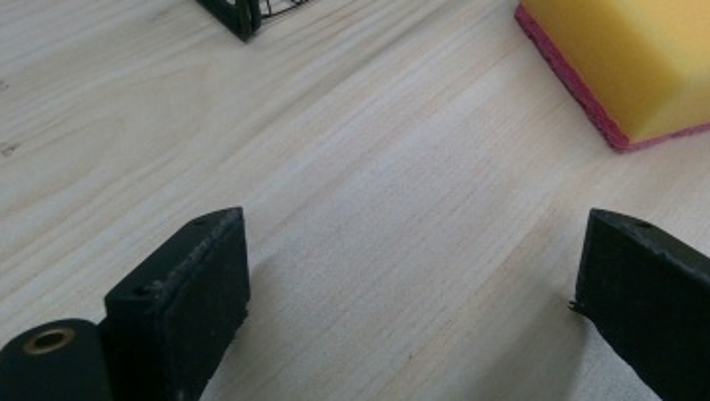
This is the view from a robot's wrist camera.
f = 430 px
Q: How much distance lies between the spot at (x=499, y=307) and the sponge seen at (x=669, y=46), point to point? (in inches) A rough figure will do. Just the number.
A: 3
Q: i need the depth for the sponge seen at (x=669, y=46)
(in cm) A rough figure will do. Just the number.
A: 10
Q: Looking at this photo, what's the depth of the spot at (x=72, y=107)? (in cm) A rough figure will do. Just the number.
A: 14
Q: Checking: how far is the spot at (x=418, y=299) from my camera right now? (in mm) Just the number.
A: 106
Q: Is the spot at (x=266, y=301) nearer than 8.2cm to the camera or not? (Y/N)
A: N.
